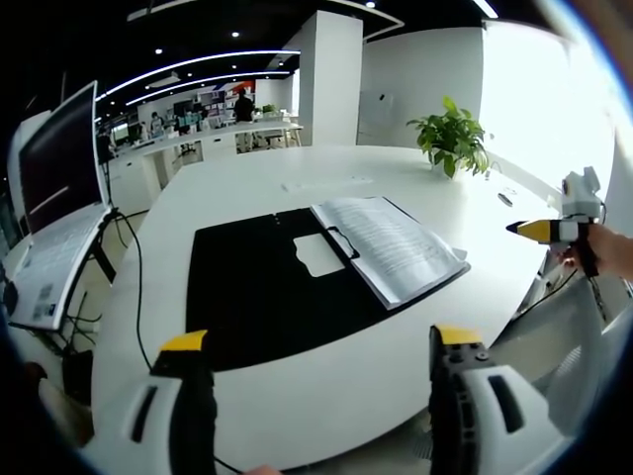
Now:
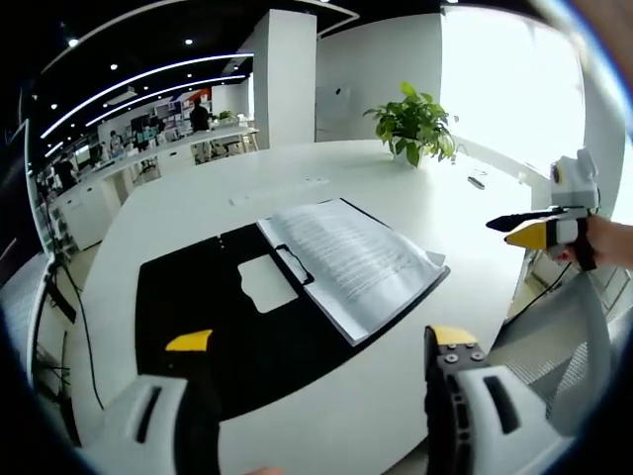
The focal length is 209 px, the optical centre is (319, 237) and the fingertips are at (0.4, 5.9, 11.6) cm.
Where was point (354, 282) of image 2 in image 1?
[392, 261]
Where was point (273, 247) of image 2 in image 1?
[325, 228]
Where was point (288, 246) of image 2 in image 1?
[338, 228]
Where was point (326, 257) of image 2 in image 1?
[370, 240]
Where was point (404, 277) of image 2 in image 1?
[432, 264]
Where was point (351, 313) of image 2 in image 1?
[388, 283]
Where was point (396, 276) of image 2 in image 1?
[426, 262]
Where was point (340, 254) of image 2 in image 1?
[382, 239]
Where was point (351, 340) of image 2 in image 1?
[387, 304]
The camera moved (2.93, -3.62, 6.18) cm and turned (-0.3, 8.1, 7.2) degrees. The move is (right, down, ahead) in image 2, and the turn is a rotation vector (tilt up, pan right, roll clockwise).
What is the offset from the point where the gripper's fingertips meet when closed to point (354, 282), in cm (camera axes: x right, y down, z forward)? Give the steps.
In image 1: (392, 261)
Lens distortion: small
With the camera's turn undone = (392, 261) rotated by (0.3, -8.1, -7.2) degrees = (362, 252)
Shift in y = 252 - 282 = -30 px
Pixels from centre = 252 - 237 = 15 px
Depth = (focal length · move down - pixels from centre · move ahead) / shift = (209 · (-3.62) - 15 · 6.18) / (-30) = (-756.58 - 92.7) / (-30) = -849.28 / (-30) = 28.3 cm
Right of the camera ≈ 4.9 cm
Down from the camera ≈ 6.3 cm
Offset = (right, down, depth) - fingertips = (4.9, 6.3, 28.3) - (0.4, 5.9, 11.6) = (4.5, 0.4, 16.7) cm
Between the fingers? no
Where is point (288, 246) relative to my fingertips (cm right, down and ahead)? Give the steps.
In image 1: (338, 228)
Lens distortion: small
With the camera's turn undone = (338, 228) rotated by (0.3, -8.1, -7.2) degrees = (307, 226)
Shift in y = 226 - 246 = -20 px
Pixels from centre = 226 - 237 = -11 px
Depth = (focal length · move down - pixels from centre · move ahead) / shift = (209 · (-3.62) - (-11) · 6.18) / (-20) = (-756.58 - (-67.98)) / (-20) = -688.6 / (-20) = 34.4 cm
Right of the camera = (x - centre x) · depth / focal length = (288 - 319) · 34.4 / 209 = -5.1 cm
Down from the camera = (y - centre y) · depth / focal length = (246 - 237) · 34.4 / 209 = 1.5 cm
Offset = (right, down, depth) - fingertips = (-5.1, 1.5, 34.4) - (0.4, 5.9, 11.6) = (-5.5, -4.4, 22.8) cm
Between the fingers? no
